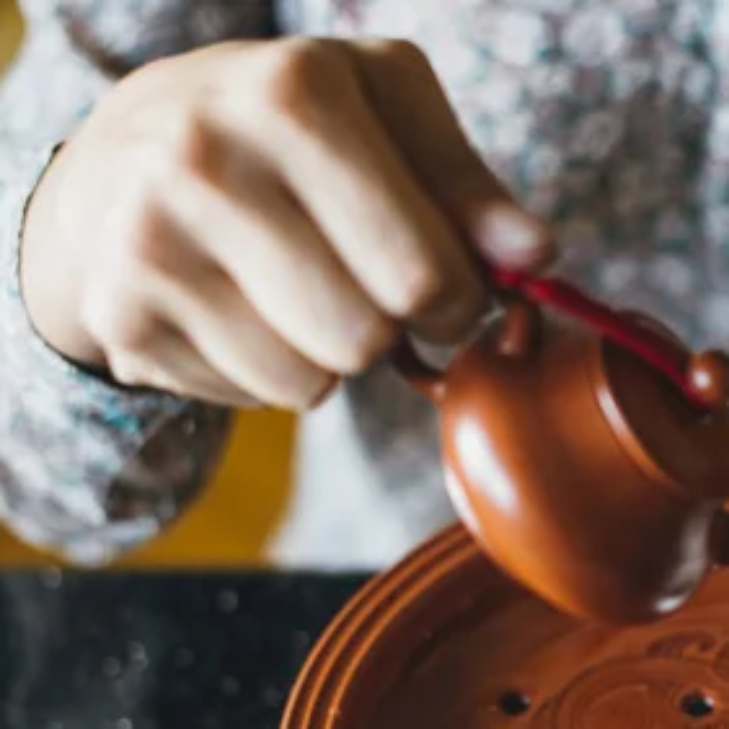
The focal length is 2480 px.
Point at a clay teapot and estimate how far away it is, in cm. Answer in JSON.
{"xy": [590, 453], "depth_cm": 50.3}
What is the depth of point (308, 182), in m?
0.49
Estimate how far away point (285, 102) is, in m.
0.49
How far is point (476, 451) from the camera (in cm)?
50.9
